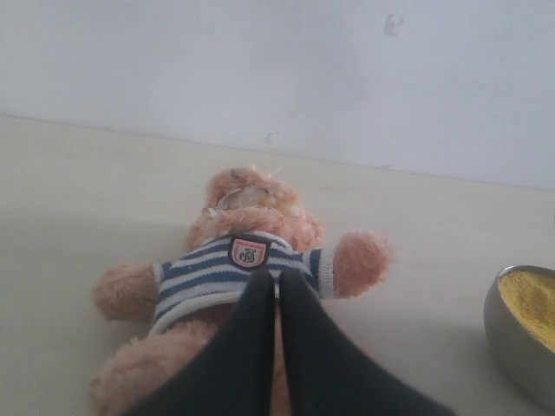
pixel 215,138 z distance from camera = 66.1 centimeters
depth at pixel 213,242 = 34.9 centimeters
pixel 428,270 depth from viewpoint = 49.6 centimeters
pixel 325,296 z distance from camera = 34.0 centimeters
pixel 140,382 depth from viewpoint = 17.9 centimeters
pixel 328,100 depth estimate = 64.5 centimeters
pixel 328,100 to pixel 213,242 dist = 36.9 centimeters
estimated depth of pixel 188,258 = 33.5 centimeters
